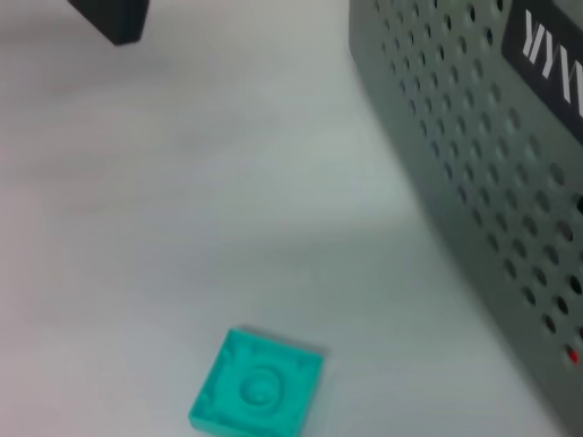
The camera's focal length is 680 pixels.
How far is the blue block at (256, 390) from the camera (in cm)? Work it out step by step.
True span ≈ 3.1 cm
Edges: (210, 374), (307, 409)
Span in pixels = √((307 - 210)² + (409 - 374)²) = 103 px
Depth = focal length · true span / span in pixels = 680 · 3.1 / 103 = 20.5 cm
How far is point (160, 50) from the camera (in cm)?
30.5
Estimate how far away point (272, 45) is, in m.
0.311
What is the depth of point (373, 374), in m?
0.223
